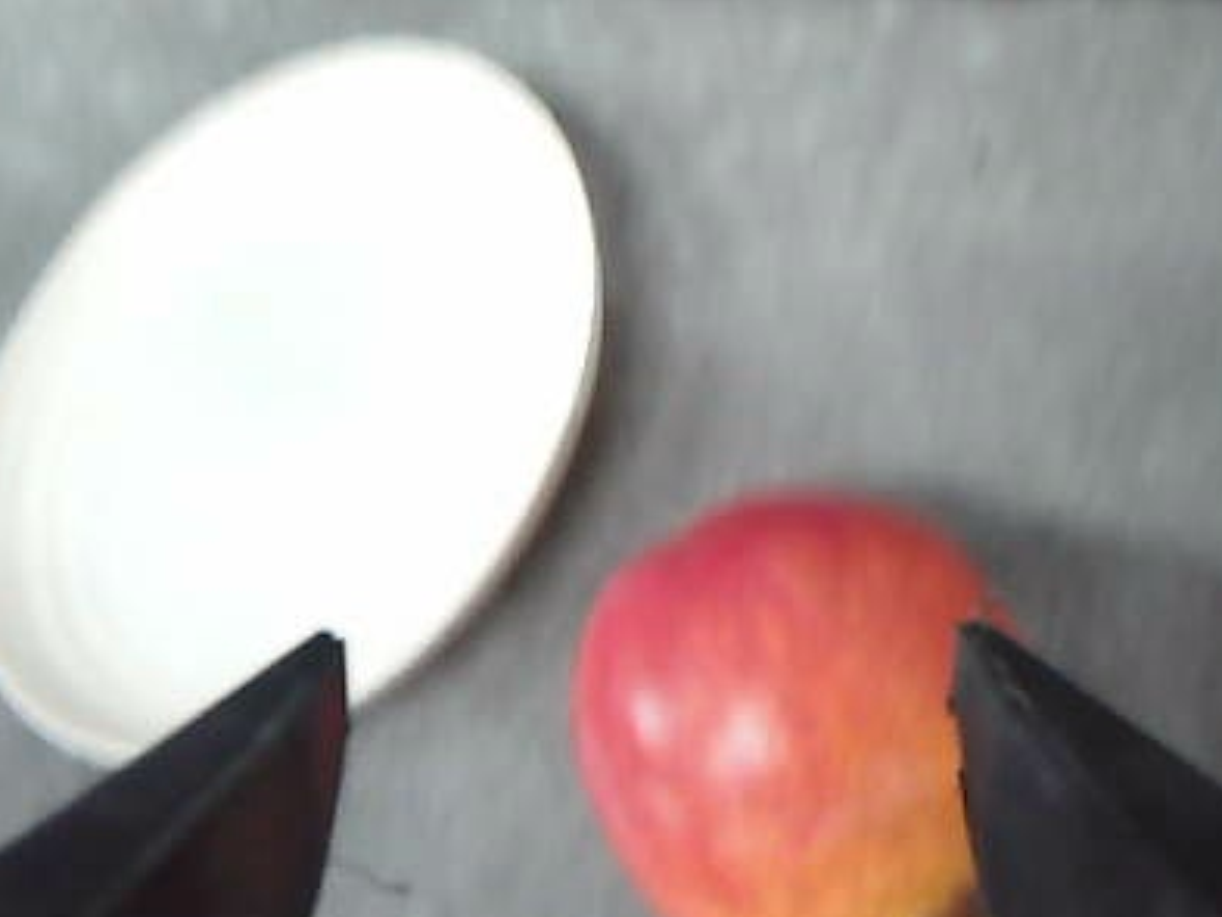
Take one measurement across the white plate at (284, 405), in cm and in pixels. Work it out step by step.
Actual span ≈ 19.5 cm
Edges: (14, 705), (546, 113)
Span in the image = √((546 - 14)² + (705 - 113)²) = 796 px
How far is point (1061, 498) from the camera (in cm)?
27.6
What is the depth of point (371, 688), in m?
0.311
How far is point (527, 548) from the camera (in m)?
0.329
